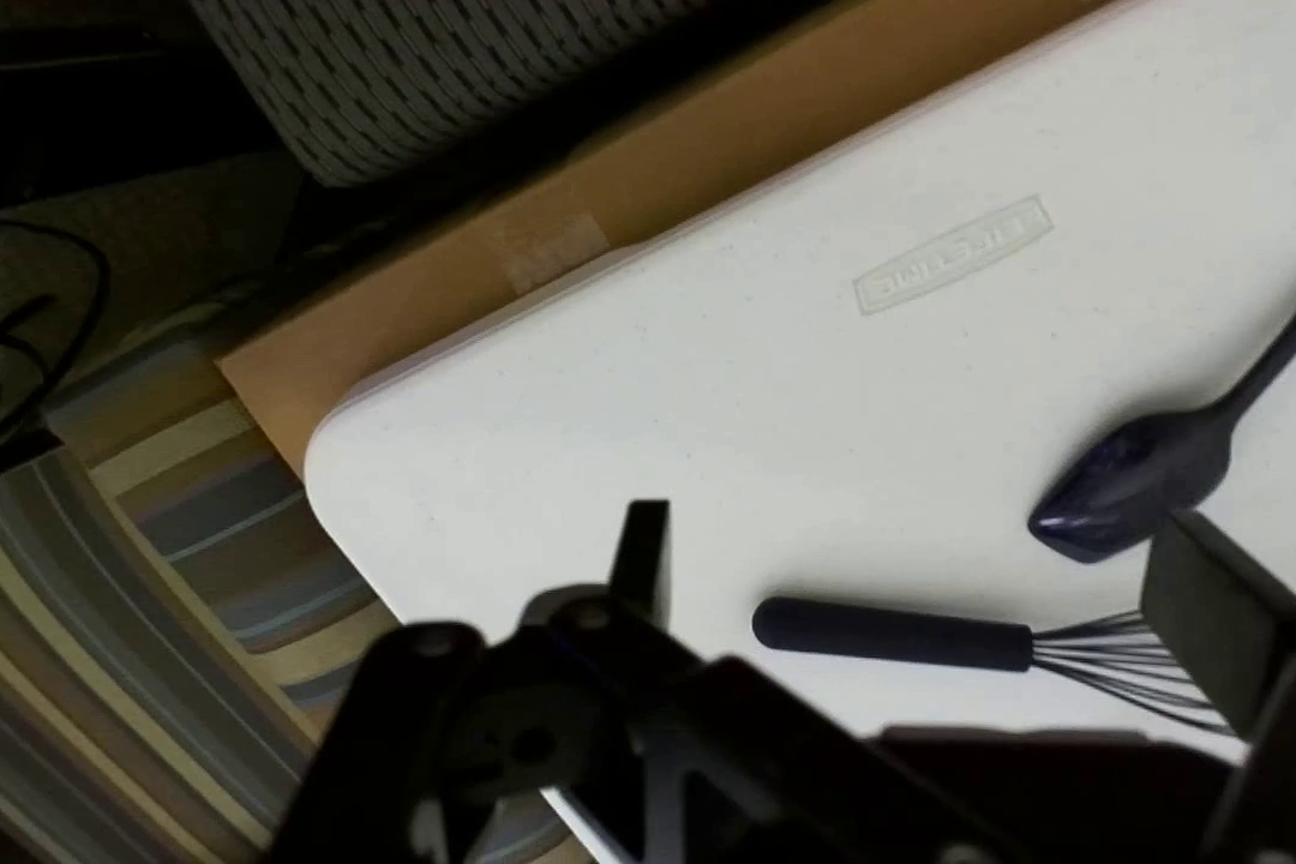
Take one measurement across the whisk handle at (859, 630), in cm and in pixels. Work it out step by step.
Actual span ~ 13.0 cm
Edges: (752, 620), (1032, 647)
Span in pixels = sqrt((1032 - 752)**2 + (647 - 620)**2) = 281 px
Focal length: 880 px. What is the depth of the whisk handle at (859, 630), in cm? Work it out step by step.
Distance = focal length * actual span / span in pixels = 880 * 13.0 / 281 = 40.7 cm
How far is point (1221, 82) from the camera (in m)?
0.315
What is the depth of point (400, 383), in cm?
37.5
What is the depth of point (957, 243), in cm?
34.0
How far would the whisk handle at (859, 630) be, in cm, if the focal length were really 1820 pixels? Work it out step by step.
Distance = focal length * actual span / span in pixels = 1820 * 13.0 / 281 = 84.2 cm
